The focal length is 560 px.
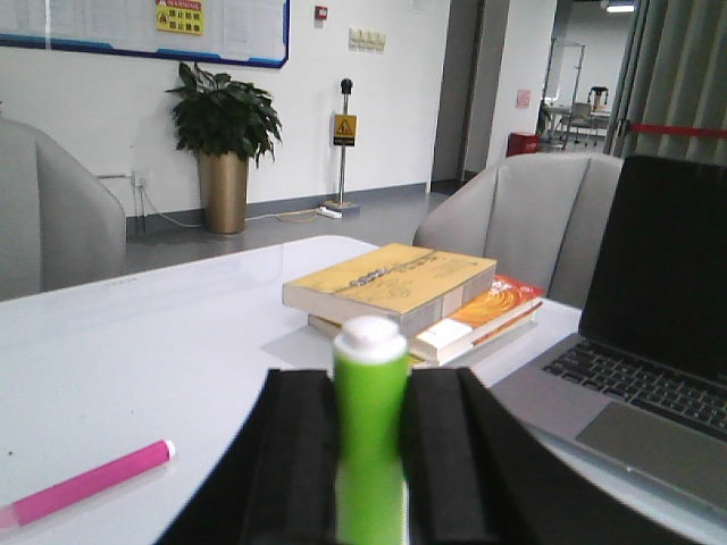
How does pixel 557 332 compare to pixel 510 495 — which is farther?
pixel 557 332

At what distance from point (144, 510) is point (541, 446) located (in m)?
0.326

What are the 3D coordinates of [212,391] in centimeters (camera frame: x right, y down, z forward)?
(-12.4, 11.1, 47.3)

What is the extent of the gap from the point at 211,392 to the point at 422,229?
62.1cm

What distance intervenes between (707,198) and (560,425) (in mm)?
265

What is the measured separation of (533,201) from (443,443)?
3.205 ft

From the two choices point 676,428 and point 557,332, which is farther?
point 557,332

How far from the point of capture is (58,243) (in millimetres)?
1036

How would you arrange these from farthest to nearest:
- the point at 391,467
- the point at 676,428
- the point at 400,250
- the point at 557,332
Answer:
the point at 400,250 → the point at 557,332 → the point at 676,428 → the point at 391,467

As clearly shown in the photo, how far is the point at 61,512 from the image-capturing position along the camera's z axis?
33.6cm

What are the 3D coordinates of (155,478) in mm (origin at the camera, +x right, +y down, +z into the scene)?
(-134, 144, 370)

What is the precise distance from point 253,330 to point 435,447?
51.4cm

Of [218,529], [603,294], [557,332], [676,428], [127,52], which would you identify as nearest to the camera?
[218,529]

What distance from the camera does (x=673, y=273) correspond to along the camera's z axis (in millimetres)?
548

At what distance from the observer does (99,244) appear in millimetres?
1043

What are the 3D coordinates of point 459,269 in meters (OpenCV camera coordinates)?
(0.108, 0.011, 0.604)

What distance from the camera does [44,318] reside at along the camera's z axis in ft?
1.923

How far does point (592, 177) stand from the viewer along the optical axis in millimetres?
980

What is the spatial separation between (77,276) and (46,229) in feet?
0.329

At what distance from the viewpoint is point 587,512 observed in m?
0.071

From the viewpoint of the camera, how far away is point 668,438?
43.2 centimetres

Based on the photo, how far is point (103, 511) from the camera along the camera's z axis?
1.114ft

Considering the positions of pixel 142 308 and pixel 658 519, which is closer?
pixel 658 519
